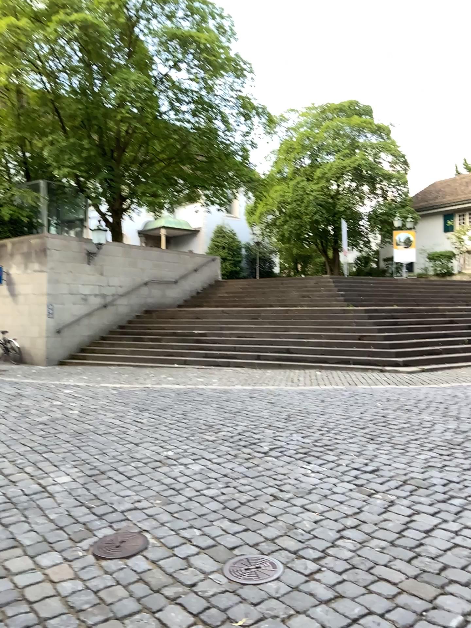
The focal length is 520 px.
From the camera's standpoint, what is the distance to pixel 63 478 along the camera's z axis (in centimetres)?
401

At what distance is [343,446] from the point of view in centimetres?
472

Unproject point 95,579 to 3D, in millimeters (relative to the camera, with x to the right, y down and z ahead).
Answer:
(-691, 1308, 2568)

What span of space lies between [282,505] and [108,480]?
1.37 metres

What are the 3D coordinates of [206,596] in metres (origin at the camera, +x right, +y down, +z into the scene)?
(-0.14, 1.30, 2.39)

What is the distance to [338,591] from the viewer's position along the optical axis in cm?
240

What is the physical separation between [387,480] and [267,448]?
48.8 inches

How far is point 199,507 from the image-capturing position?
3.41 m

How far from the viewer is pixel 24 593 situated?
96.9 inches

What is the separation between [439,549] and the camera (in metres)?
2.75

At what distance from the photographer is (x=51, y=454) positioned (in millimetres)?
4645

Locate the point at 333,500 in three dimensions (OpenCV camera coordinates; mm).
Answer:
(645, 1250, 3477)

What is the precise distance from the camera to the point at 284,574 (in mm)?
2562

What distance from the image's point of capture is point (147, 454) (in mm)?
4621
